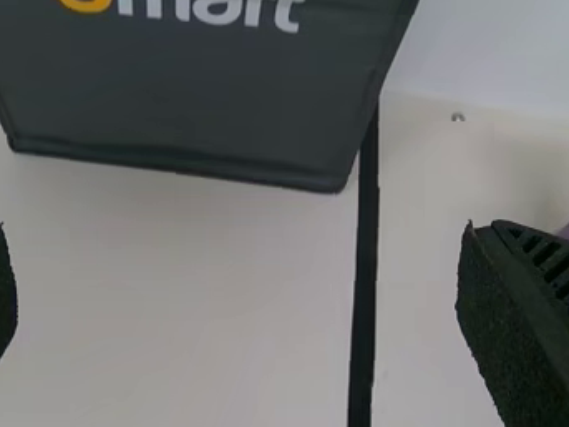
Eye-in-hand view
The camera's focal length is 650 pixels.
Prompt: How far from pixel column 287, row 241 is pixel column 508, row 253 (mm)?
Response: 450 mm.

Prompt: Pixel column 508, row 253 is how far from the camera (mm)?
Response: 102 mm.

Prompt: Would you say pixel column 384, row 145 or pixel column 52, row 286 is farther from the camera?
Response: Pixel column 384, row 145.

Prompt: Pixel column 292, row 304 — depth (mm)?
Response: 525 mm.

